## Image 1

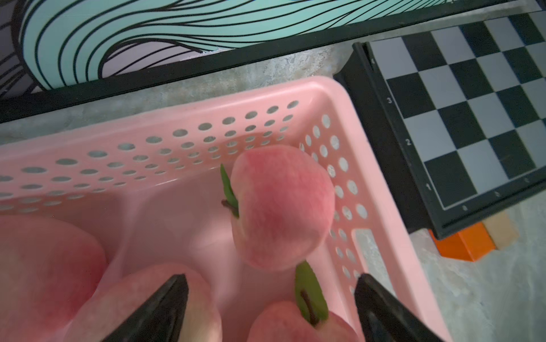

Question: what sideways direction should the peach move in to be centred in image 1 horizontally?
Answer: Right

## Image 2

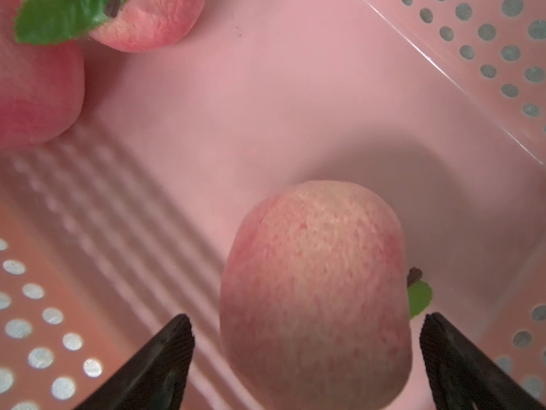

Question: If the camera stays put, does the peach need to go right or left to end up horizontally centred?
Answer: Right

